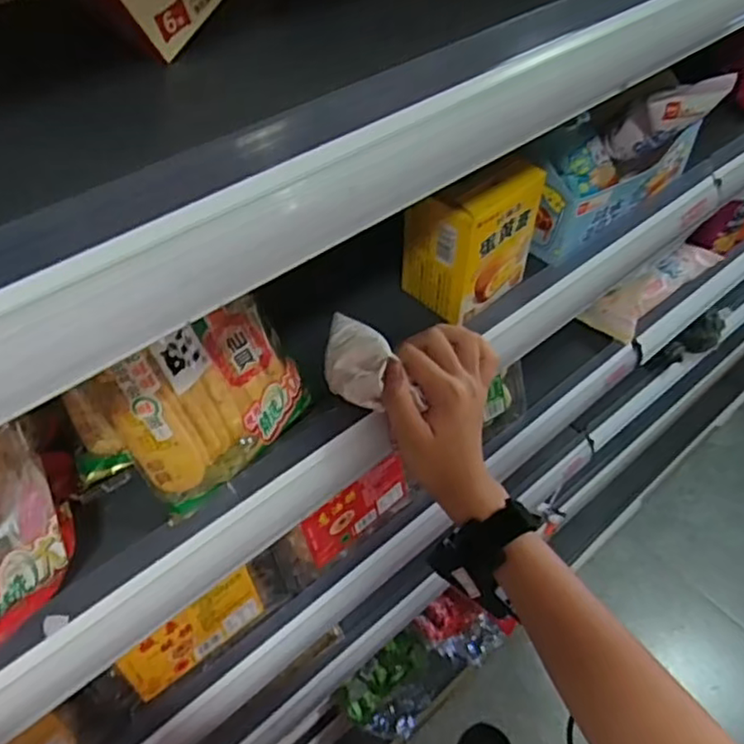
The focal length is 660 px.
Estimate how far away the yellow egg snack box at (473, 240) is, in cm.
51.3
